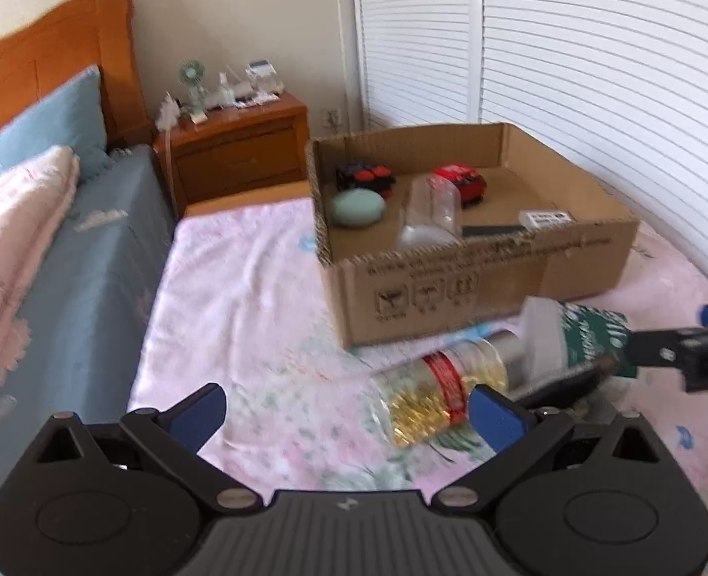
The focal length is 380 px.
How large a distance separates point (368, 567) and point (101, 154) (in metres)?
1.192

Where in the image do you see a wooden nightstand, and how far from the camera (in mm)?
(236, 145), 1020 mm

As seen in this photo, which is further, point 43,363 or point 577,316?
point 43,363

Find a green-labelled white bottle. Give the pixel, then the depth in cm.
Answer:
[569,338], 20.1 cm

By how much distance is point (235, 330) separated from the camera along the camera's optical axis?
28.6 cm

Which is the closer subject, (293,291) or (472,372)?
(472,372)

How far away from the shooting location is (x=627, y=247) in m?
0.244

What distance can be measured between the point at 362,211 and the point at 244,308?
0.136m

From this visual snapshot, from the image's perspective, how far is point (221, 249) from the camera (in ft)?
1.215

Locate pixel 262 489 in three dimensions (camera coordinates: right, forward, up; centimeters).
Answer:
(-5.2, 18.9, -11.5)

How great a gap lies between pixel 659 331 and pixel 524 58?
0.665 meters

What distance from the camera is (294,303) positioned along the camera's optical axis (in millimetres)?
306

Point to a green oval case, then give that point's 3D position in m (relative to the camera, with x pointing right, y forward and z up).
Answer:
[357,206], at (0.003, 0.341, 0.075)

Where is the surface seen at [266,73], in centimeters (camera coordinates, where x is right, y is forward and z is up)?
(-27.8, 105.0, 69.0)

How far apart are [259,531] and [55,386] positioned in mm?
472

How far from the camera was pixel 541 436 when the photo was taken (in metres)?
0.076

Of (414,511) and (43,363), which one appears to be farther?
(43,363)

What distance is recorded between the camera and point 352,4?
1.157 meters

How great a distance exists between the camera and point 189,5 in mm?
963

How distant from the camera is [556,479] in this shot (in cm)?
5.6

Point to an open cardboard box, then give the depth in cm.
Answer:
(453, 286), 23.7 cm
